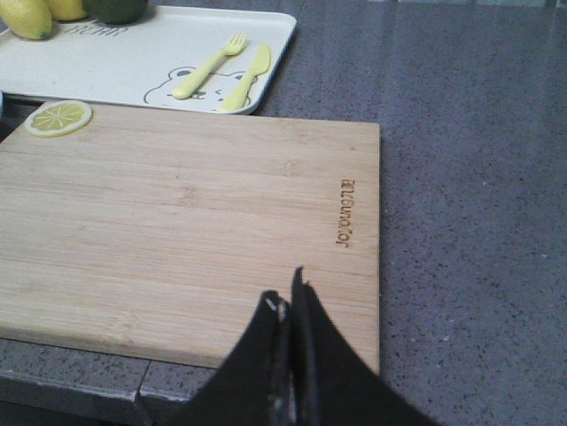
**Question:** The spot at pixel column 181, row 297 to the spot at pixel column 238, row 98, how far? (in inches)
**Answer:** I'd say 10.0 in.

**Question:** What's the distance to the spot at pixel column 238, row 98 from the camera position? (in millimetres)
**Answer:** Approximately 454 mm.

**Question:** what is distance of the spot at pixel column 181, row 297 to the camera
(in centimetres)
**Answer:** Maybe 26.2 cm.

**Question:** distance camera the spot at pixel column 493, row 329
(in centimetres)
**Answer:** I'd say 25.9 cm.

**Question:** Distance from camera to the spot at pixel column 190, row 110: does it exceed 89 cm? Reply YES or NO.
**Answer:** NO

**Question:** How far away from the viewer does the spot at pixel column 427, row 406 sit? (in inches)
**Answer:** 8.9 in or so.

